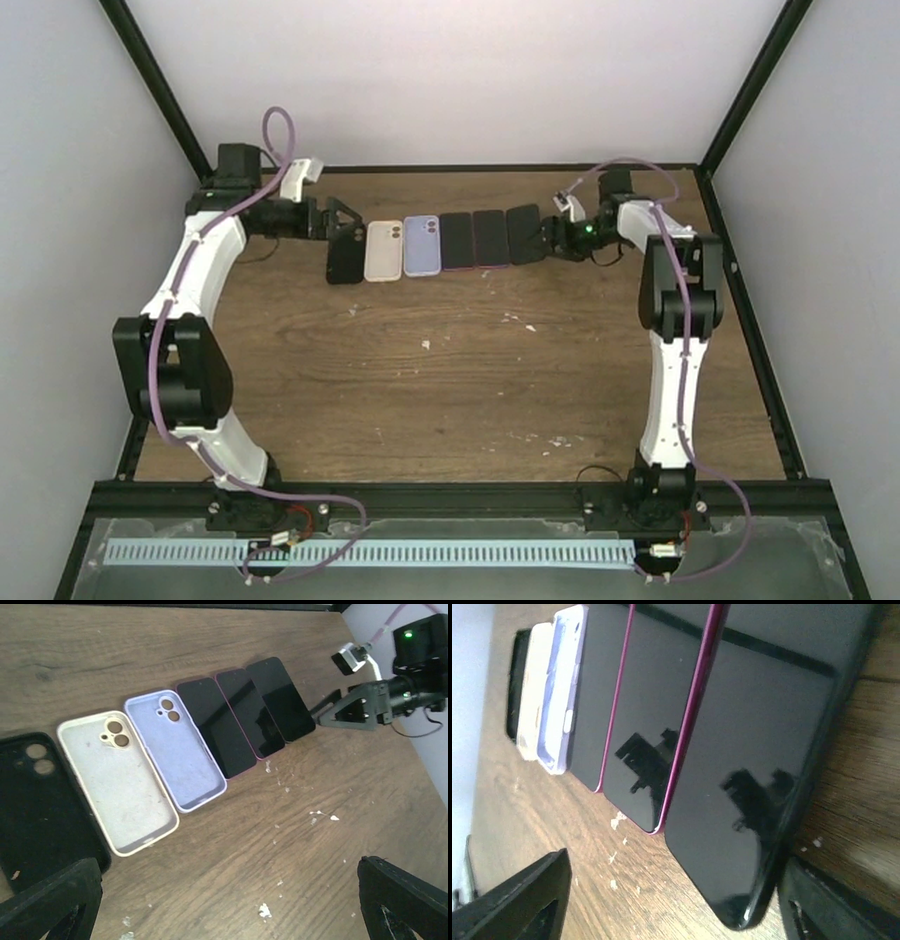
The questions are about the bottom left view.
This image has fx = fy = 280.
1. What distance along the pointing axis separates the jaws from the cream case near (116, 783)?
7.4 in
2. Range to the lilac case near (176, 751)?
13.4 in
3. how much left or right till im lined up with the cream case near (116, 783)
Left 4.7 in
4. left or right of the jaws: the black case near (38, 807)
Left
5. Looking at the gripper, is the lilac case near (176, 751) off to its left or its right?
Left
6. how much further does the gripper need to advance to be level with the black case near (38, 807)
5.6 in
